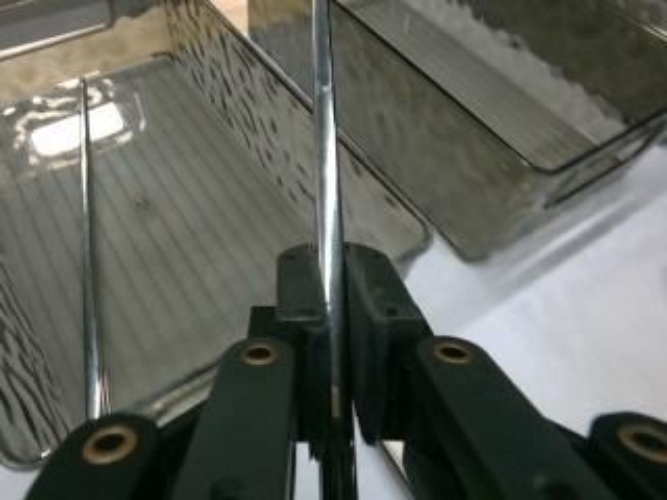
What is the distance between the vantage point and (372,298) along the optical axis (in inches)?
3.31

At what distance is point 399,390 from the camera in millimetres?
79

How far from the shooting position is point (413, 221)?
175 millimetres

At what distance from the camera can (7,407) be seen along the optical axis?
0.411 feet

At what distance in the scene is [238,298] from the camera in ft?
0.74

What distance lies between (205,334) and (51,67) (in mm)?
219

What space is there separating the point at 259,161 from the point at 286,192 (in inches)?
1.20

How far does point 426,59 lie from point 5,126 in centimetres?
30.4

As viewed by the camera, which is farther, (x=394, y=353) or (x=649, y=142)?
(x=649, y=142)

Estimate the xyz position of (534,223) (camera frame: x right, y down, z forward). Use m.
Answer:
(0.110, -0.014, 0.259)

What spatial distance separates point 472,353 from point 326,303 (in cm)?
2.7

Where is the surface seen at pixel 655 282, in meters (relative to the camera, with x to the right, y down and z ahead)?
(0.179, 0.018, 0.270)

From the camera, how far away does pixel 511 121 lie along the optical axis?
331mm

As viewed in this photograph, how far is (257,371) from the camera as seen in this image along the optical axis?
66 millimetres

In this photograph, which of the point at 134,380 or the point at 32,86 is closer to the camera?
the point at 134,380

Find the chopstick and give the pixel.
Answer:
(326, 157)

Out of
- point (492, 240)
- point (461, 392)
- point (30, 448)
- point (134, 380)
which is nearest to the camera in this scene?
point (461, 392)

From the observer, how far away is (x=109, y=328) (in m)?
0.21
